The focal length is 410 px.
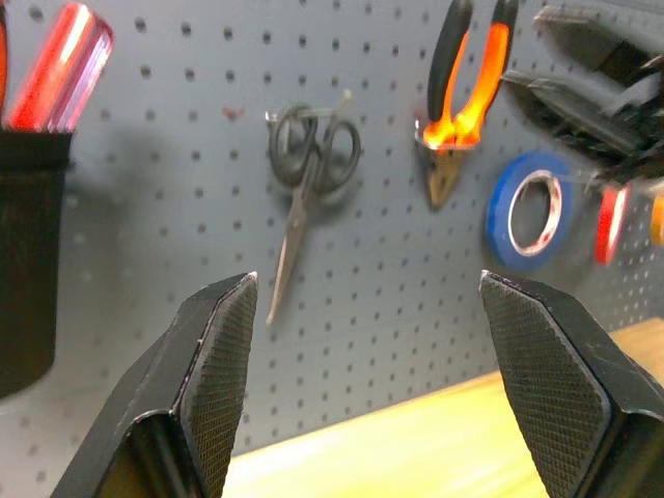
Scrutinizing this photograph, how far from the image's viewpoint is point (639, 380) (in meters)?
0.061

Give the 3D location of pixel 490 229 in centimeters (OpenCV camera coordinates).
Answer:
(14.5, -1.9, 37.4)

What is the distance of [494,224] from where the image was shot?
0.369 m

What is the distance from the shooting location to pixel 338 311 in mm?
358

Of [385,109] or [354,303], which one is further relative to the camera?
[354,303]

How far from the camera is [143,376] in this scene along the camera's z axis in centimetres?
6.6

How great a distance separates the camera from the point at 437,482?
335 mm

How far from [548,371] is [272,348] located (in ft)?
0.945

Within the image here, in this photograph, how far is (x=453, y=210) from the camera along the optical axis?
0.374 m

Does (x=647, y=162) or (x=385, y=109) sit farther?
(x=385, y=109)

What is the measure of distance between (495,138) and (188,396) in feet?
1.210

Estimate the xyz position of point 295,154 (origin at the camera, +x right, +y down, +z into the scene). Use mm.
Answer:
(-25, -65, 275)

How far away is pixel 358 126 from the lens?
0.307 meters

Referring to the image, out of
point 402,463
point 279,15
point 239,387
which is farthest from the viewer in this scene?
point 402,463

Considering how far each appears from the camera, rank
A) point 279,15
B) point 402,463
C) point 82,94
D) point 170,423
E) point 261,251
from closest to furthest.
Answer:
point 170,423 < point 82,94 < point 279,15 < point 261,251 < point 402,463

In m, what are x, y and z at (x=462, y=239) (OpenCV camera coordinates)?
(0.124, -0.011, 0.390)

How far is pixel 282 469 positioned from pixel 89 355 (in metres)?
0.179

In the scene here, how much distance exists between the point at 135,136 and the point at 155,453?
0.765ft

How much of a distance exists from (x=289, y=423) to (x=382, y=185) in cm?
23.3

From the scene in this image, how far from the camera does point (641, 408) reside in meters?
0.057

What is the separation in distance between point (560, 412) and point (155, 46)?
0.266 metres

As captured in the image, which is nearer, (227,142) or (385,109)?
(227,142)

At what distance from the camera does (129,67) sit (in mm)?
236
